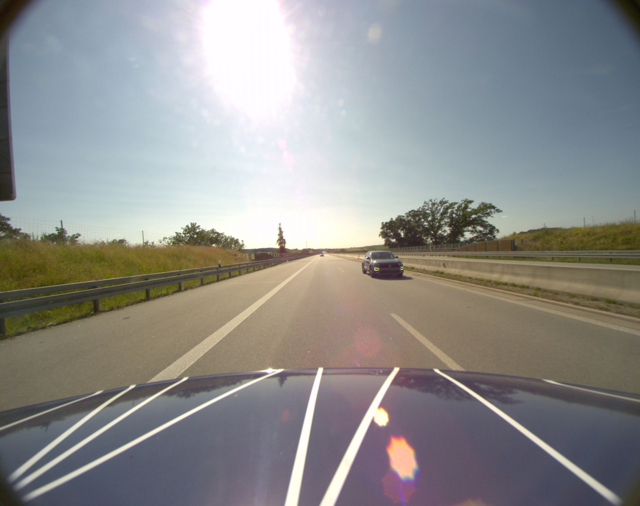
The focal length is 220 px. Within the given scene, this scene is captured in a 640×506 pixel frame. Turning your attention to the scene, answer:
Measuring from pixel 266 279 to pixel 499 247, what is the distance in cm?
2912

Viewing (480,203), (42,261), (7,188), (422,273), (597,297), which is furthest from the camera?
(480,203)

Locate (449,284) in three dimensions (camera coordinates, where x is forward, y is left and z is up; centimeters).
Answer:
(1003, -572, -130)

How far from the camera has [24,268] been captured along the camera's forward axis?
8574 millimetres

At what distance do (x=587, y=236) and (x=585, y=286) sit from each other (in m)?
24.9

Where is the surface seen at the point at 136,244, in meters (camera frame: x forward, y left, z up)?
(16.79, 13.80, 0.84)

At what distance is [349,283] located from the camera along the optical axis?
11.7m

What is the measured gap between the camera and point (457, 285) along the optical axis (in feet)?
32.8

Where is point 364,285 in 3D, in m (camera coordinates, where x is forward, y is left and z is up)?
(10.55, -2.03, -1.41)

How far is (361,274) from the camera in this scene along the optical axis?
15.3m

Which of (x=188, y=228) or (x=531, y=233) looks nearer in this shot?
(x=531, y=233)

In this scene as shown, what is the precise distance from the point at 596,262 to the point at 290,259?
39.8 m

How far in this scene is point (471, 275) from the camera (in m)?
10.6

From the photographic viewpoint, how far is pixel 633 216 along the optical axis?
66.3ft

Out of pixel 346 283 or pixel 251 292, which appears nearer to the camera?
pixel 251 292

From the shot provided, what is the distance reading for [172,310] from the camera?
23.0 ft

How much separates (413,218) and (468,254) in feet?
152

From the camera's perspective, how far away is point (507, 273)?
341 inches

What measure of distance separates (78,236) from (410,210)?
9549 centimetres

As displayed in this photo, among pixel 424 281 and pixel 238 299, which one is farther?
pixel 424 281

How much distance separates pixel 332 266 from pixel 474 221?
183 feet

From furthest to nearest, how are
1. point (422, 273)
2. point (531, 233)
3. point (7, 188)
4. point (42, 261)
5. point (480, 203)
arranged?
1. point (480, 203)
2. point (531, 233)
3. point (422, 273)
4. point (42, 261)
5. point (7, 188)

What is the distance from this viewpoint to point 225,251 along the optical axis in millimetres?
28202
